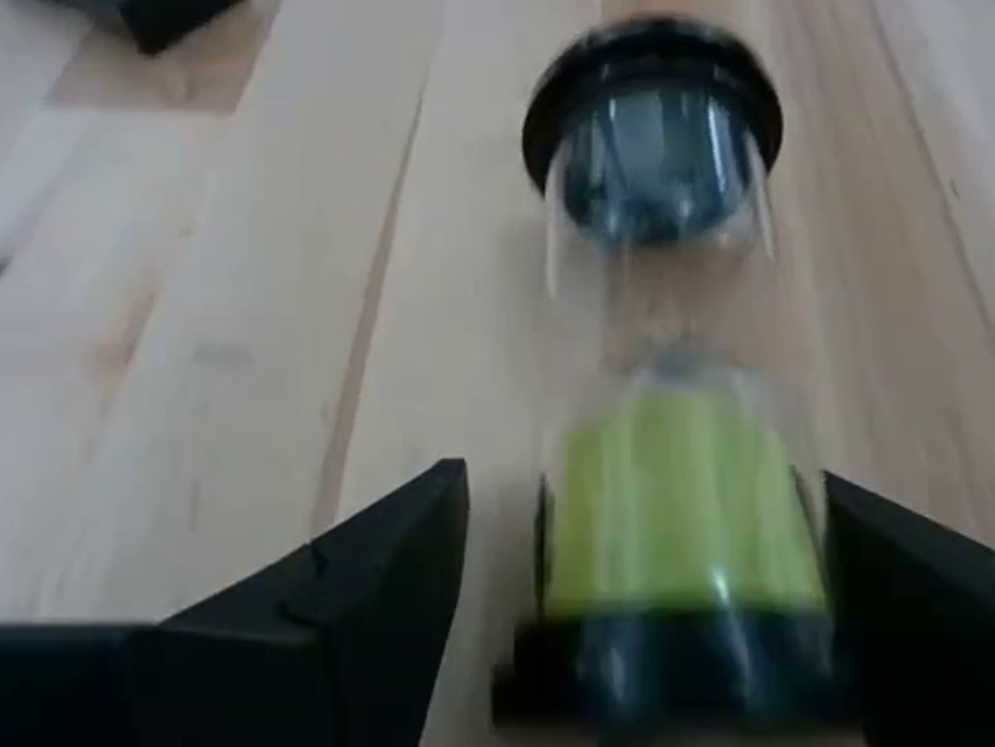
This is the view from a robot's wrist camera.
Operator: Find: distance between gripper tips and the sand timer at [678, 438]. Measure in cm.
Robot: Approximately 2.6 cm.
